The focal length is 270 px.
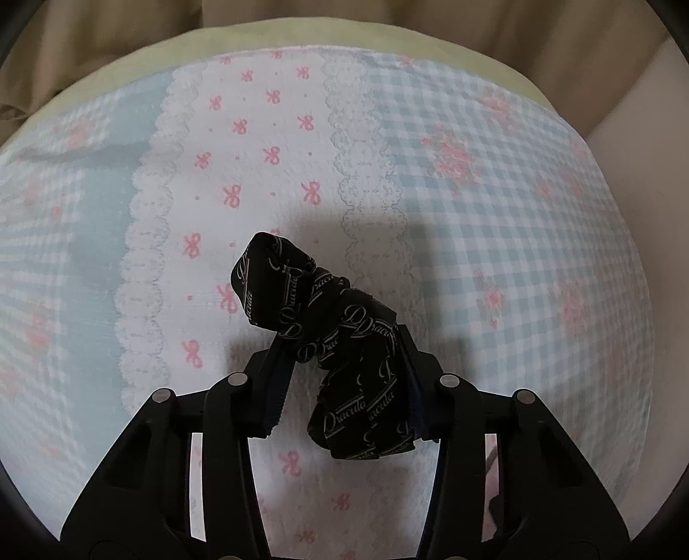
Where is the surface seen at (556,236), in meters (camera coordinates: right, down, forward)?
(0.155, -0.022, 0.150)

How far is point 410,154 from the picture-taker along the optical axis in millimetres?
163

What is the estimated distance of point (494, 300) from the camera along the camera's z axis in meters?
0.132

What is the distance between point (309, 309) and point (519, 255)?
0.134 meters

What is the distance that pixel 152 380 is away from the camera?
0.098 meters

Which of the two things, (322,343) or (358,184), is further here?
(358,184)

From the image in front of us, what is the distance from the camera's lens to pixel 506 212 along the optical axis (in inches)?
6.12

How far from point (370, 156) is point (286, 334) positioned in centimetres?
11.9

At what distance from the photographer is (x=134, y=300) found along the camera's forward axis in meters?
0.109

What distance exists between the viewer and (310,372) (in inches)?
4.61

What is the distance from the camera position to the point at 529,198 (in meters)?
0.162

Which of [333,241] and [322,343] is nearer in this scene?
[322,343]

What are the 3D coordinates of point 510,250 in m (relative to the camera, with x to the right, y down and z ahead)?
(0.104, -0.011, 0.145)

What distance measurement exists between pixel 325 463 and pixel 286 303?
0.079 metres

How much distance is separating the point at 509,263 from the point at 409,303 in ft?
0.238

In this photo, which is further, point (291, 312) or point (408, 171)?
point (408, 171)

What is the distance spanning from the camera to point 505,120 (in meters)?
0.194

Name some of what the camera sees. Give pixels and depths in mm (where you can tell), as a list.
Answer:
- black scrunchie [327, 340]: 101 mm
- patterned bedspread [495, 241]: 146 mm
- beige wall [646, 142]
